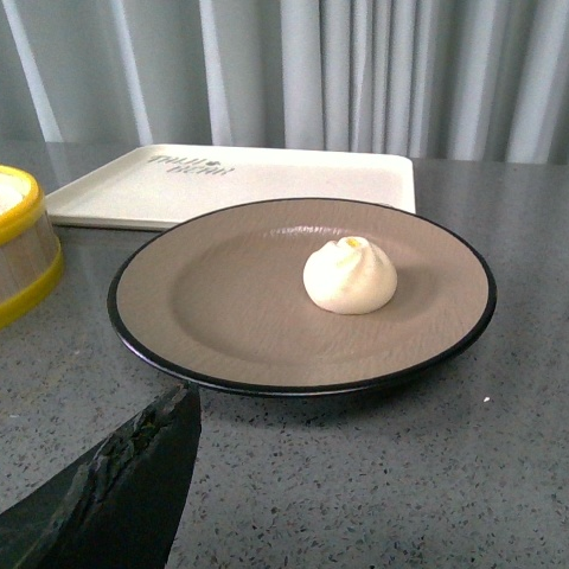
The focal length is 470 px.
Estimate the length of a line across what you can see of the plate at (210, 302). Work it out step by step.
Real size ≈ 21.1 cm
Opposite edges: (108, 296), (494, 296)
Size in the image = 494 - 108 = 386 px
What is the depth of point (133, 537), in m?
0.076
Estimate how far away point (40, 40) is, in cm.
67.2
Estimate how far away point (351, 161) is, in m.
0.643
